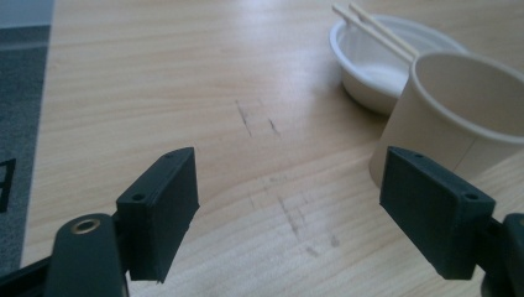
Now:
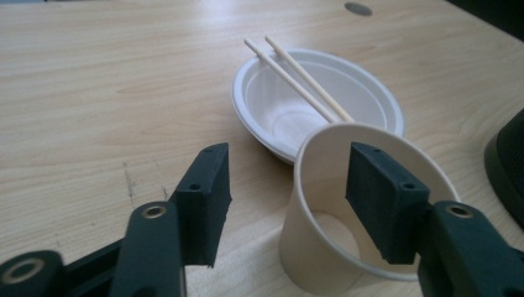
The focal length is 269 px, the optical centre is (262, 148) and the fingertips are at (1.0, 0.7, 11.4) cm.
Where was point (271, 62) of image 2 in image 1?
[359, 24]
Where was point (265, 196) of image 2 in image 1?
[352, 132]
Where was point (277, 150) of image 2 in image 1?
[374, 85]
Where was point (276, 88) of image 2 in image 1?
[356, 50]
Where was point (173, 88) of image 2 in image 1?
[265, 50]
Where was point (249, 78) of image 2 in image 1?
[339, 36]
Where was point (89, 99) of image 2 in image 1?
[201, 55]
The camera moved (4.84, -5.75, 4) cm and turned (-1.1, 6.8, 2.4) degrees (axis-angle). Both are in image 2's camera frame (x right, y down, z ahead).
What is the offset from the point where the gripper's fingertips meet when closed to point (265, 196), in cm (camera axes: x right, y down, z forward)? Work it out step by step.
In image 1: (352, 132)
Lens distortion: small
Without the rotation = (352, 132) rotated by (1.1, -6.8, -2.4) degrees = (317, 124)
Parallax in y = 124 - 196 = -72 px
Pixels from centre = 124 - 148 = -24 px
Depth = (focal length · move down - pixels from centre · move ahead) / parallax = (269 · (-5.75) - (-24) · 4) / (-72) = (-1546.75 - (-96)) / (-72) = -1450.75 / (-72) = 20.1 cm
Right of the camera = (x - centre x) · depth / focal length = (265 - 262) · 20.1 / 269 = 0.2 cm
Down from the camera = (y - centre y) · depth / focal length = (196 - 148) · 20.1 / 269 = 3.6 cm
From the fingertips = (right, down, depth) - fingertips = (0.2, 3.6, 20.1) - (1.0, 0.7, 11.4) = (-0.8, 2.9, 8.7) cm
Would the fingertips close on that exact spot? no
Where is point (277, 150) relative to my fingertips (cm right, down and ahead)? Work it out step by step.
In image 1: (374, 85)
Lens distortion: small
Without the rotation = (374, 85) rotated by (1.1, -6.8, -2.4) degrees = (336, 78)
Parallax in y = 78 - 150 = -72 px
Pixels from centre = 78 - 148 = -70 px
Depth = (focal length · move down - pixels from centre · move ahead) / parallax = (269 · (-5.75) - (-70) · 4) / (-72) = (-1546.75 - (-280)) / (-72) = -1266.75 / (-72) = 17.6 cm
Right of the camera = (x - centre x) · depth / focal length = (277 - 262) · 17.6 / 269 = 1.0 cm
Down from the camera = (y - centre y) · depth / focal length = (150 - 148) · 17.6 / 269 = 0.1 cm
From the fingertips = (right, down, depth) - fingertips = (1.0, 0.1, 17.6) - (1.0, 0.7, 11.4) = (0.0, -0.6, 6.2) cm
Would the fingertips close on that exact spot? no
